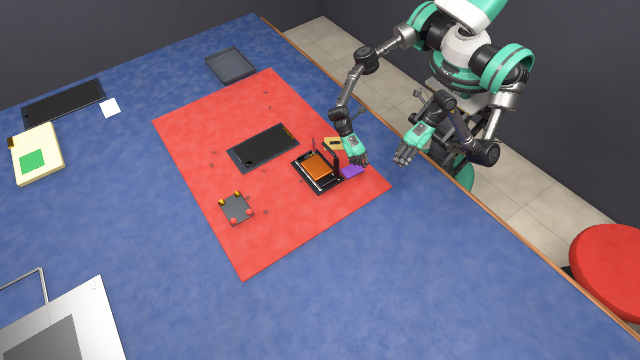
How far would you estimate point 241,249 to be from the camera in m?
1.341

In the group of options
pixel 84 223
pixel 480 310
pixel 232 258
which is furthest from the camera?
pixel 84 223

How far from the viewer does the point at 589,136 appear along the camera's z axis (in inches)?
79.97

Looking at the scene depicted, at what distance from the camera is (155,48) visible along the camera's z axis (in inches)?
119.71

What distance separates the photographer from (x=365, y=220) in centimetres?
138.9

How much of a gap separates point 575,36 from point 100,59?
3.253m

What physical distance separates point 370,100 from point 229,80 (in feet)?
4.509

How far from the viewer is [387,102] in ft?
9.593

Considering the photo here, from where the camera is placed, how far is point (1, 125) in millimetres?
1875

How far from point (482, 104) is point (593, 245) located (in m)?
0.826

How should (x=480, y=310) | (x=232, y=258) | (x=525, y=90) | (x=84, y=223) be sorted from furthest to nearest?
(x=525, y=90)
(x=84, y=223)
(x=232, y=258)
(x=480, y=310)

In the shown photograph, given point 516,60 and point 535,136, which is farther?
point 535,136

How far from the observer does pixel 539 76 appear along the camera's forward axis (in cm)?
210.6

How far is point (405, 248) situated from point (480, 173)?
1.408 m

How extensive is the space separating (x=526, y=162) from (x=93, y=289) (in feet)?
8.512

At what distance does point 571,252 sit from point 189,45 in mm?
2355

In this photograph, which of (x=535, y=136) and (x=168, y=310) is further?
(x=535, y=136)

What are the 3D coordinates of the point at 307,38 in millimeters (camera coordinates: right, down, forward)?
(-125, -1417, 3561)

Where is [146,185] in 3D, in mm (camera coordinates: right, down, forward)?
(-765, 24, 1567)

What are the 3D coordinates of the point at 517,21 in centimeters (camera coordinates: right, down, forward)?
(114.1, -91.6, 205.4)

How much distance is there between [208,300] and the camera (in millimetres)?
1241

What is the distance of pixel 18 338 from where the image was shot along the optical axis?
47.19 inches

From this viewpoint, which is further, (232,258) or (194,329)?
(232,258)
